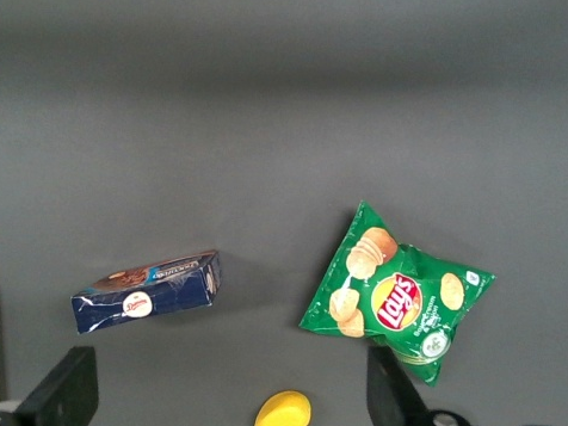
I'm checking: point <387, 186> further than 80 cm from the camera?
a: Yes
b: No
b
how far away is point <412, 82> from the camera in this shot
a: 31.2 cm
b: 61.8 cm
b
Straight-line distance, point <155, 363> to point <251, 133>?
a: 16.0 cm
b: 33.1 cm
b
What's the range from the camera to point <251, 133>?
a: 61.2 cm
b: 86.1 cm
a
i need the depth for point <155, 363>
a: 109.1 cm
b: 323.6 cm
c: 187.9 cm
d: 63.4 cm
d
Point <158, 19> — depth?
a: 13.4 cm
b: 59.3 cm
c: 28.1 cm
d: 124.9 cm
b
Depth of point <308, 60> from the viewer?
a: 60.8 cm
b: 41.6 cm
a
From where this photo was taken, how far away is point <185, 30>?
a: 24.7 cm
b: 59.6 cm
c: 38.4 cm
b
